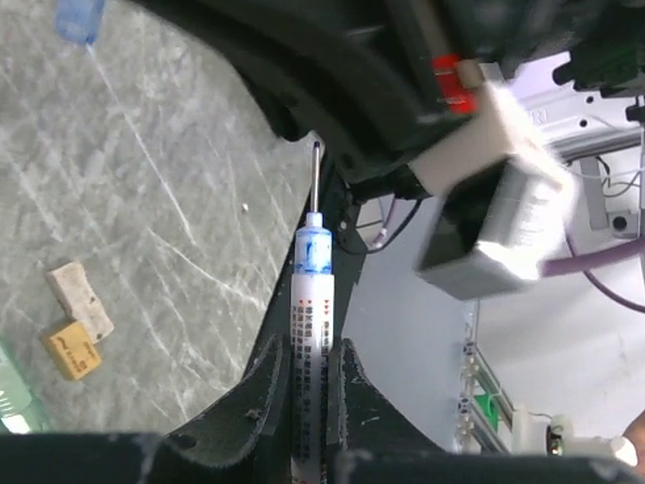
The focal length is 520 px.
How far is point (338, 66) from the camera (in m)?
0.167
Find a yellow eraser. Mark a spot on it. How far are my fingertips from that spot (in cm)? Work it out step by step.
Where the fingertips would meet: pixel (318, 348), depth: about 14.9 cm
Yellow eraser: pixel (70, 346), depth: about 32.4 cm
Forward = object depth - fingertip depth = 32.4 - 14.9 = 17.5 cm
Right of the fingertips: about -16.4 cm
Down from the fingertips: about 2.0 cm
Straight-line distance = sqrt(forward^2 + right^2 + down^2) = sqrt(17.5^2 + (-16.4)^2 + 2.0^2) = 24.1 cm
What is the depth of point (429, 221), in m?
0.928
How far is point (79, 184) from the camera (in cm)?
35.9
